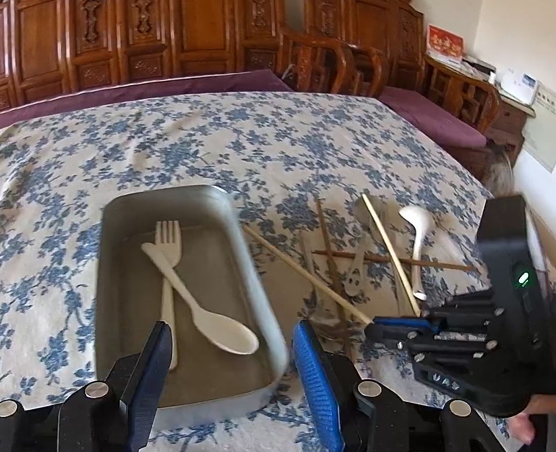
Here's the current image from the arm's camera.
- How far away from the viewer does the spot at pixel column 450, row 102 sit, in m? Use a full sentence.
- The spot at pixel column 450, row 102 appears at a camera distance of 1.304 m.
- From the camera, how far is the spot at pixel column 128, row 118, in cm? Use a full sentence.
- The spot at pixel column 128, row 118 sits 54.6 cm from the camera.
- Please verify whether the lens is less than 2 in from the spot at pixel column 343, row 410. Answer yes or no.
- No.
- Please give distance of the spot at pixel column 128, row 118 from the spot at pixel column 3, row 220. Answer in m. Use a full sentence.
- The real-world distance between the spot at pixel column 128, row 118 and the spot at pixel column 3, row 220 is approximately 0.327 m.
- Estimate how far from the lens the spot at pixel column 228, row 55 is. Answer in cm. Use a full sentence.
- The camera is separated from the spot at pixel column 228, row 55 by 119.1 cm.
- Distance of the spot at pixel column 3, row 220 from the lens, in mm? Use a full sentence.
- In camera coordinates, the spot at pixel column 3, row 220 has a depth of 298 mm.
